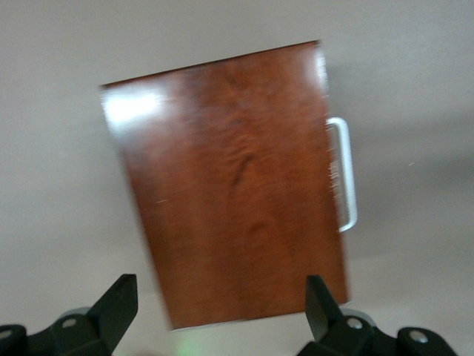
1. On which side, left or right, of the fingers is the handle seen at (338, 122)?
right
2. you need to point at the handle - up or down in your camera picture?
up
3. Advance the TCP 600 millimeters along its approach direction: would it remain short of the handle? Write 1 for yes and 0 for no.
0
